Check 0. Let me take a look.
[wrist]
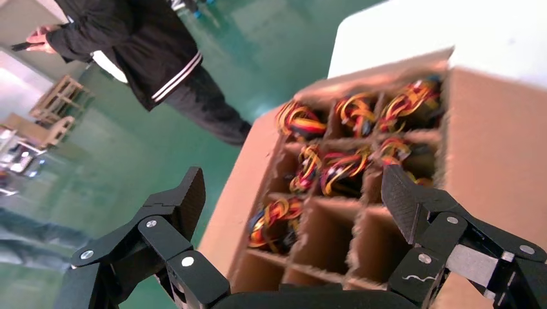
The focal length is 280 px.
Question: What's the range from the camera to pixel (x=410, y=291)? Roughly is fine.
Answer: About 7 cm.

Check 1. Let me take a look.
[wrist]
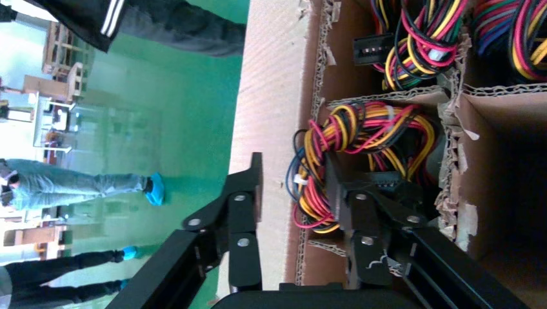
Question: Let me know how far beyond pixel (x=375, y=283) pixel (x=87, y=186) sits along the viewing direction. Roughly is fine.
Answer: About 189 cm.

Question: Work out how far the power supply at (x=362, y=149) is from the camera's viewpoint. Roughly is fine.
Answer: About 17 cm.

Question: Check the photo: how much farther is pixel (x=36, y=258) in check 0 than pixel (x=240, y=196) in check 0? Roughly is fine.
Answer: About 162 cm.

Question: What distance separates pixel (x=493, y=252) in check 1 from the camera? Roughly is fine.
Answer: About 21 cm.

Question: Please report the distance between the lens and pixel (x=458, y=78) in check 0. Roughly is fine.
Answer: About 36 cm.

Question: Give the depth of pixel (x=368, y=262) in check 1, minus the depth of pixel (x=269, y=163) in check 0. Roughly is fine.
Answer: -39 cm.

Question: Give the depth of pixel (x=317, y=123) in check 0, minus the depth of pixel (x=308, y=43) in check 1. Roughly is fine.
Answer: 27 cm.

